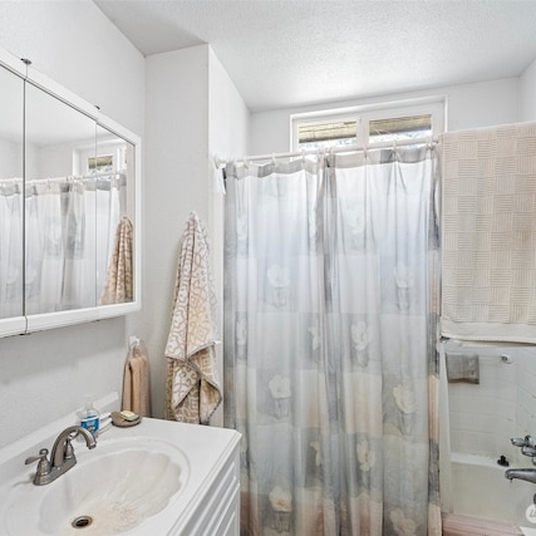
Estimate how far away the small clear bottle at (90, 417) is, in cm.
123.5
